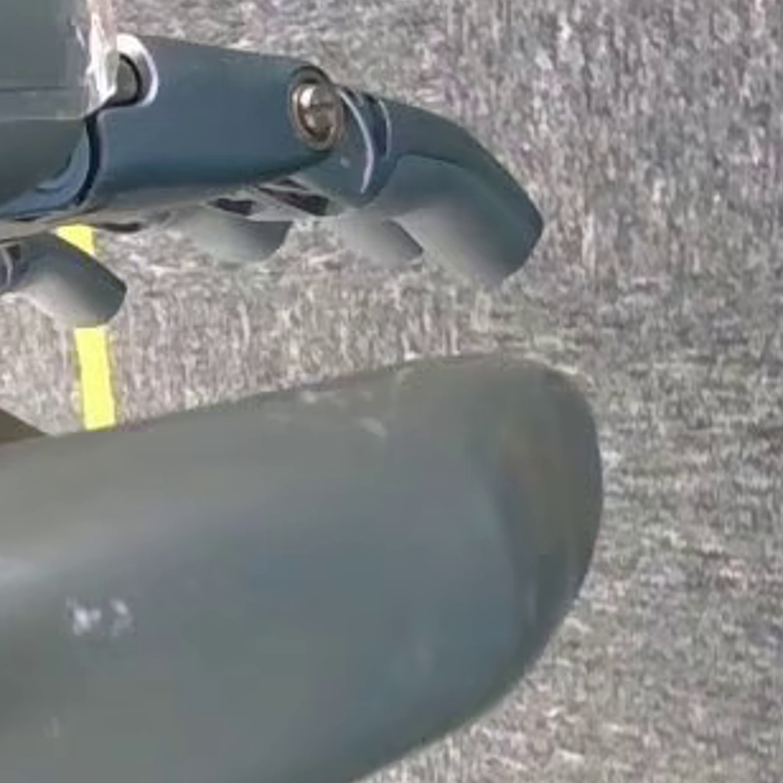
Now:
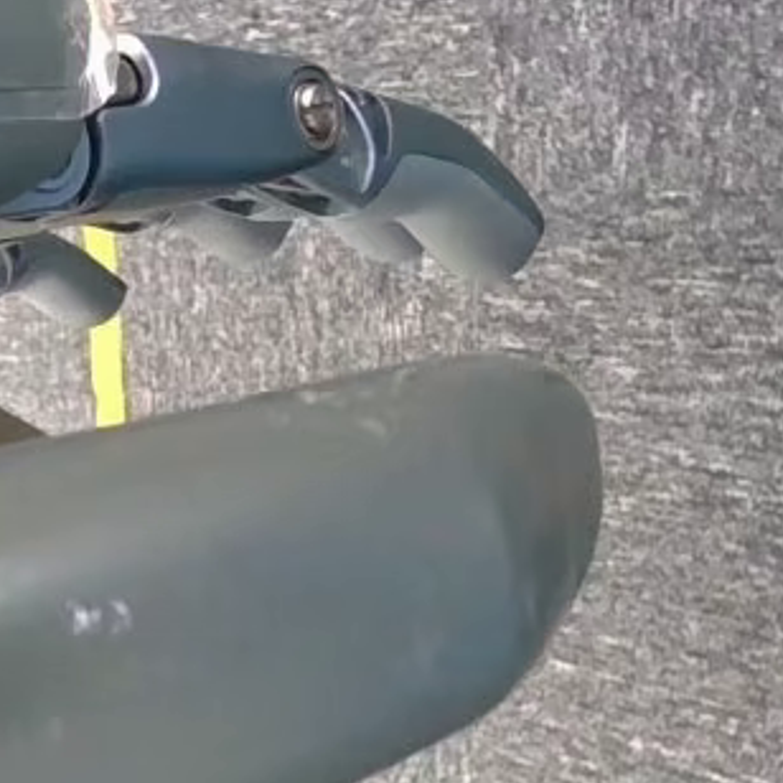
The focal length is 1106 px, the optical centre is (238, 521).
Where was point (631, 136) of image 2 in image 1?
[598, 226]
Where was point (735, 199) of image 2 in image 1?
[705, 283]
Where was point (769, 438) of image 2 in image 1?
[758, 517]
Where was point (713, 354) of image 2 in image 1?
[695, 435]
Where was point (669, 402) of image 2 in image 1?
[656, 485]
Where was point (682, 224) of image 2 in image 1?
[655, 310]
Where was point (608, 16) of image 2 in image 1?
[567, 113]
